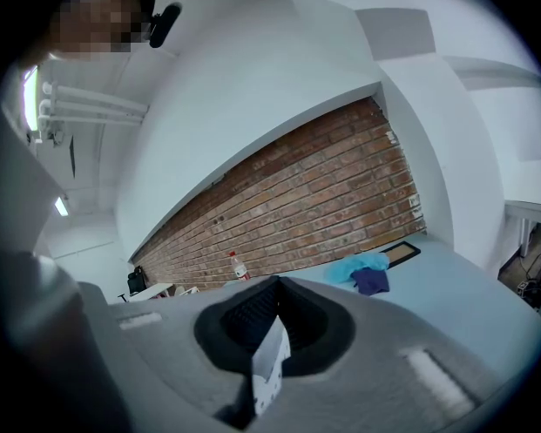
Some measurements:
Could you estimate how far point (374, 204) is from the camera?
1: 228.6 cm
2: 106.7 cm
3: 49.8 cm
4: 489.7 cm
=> 3
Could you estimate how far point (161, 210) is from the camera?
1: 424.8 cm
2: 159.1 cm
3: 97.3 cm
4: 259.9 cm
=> 3
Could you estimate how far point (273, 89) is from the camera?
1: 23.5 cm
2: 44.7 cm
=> 2
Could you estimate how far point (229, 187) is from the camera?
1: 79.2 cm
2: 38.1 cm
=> 1
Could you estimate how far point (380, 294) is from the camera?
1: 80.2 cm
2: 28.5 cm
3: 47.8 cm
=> 2
